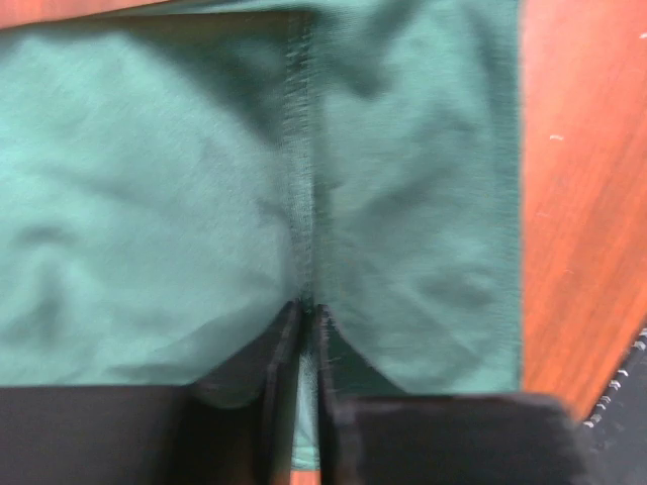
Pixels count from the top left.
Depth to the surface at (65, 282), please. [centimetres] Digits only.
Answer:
18.5
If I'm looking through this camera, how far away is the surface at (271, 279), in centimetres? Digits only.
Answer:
17.7
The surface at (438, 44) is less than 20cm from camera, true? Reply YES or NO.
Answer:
YES
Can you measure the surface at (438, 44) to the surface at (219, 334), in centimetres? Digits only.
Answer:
15.8
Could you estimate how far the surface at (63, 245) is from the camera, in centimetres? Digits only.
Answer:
18.0
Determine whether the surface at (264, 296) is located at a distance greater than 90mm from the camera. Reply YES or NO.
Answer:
YES
